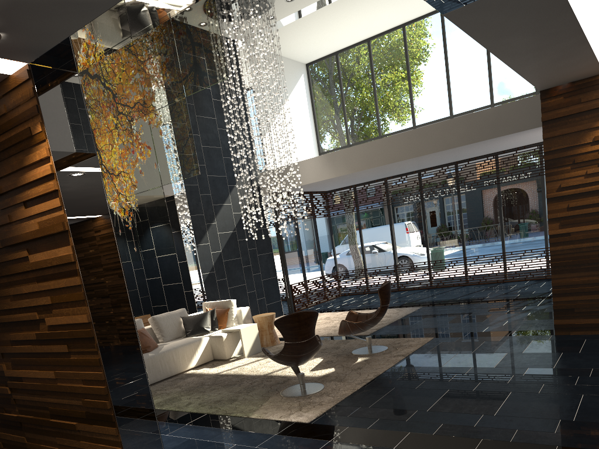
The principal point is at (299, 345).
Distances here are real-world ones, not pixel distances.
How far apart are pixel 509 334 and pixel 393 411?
9.61 feet

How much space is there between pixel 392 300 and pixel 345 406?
23.0ft

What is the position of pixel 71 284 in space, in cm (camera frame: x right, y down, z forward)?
(-141, -38, 310)

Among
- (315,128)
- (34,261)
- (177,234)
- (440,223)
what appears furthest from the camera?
(315,128)

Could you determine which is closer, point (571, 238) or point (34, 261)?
point (34, 261)

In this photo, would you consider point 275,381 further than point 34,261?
Yes

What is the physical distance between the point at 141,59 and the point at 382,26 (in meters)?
9.13

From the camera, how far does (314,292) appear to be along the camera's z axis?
507 inches

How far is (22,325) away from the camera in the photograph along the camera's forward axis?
143 inches

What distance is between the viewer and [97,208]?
317cm

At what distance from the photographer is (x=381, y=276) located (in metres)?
13.0

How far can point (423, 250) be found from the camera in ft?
40.1

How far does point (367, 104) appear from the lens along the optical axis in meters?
12.1

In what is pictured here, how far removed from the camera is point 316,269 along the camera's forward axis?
42.5ft

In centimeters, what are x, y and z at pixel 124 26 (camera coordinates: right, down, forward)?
(-89, -164, 259)

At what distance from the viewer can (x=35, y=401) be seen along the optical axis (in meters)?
3.80

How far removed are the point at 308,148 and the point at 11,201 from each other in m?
10.6

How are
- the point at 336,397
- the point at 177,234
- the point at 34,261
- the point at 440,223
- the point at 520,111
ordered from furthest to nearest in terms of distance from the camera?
the point at 440,223
the point at 177,234
the point at 520,111
the point at 336,397
the point at 34,261

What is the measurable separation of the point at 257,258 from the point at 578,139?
685cm

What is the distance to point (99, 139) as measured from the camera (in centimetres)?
450

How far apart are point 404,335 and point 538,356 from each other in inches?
92.1

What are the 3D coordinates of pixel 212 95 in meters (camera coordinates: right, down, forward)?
(-1.73, -4.98, 10.05)
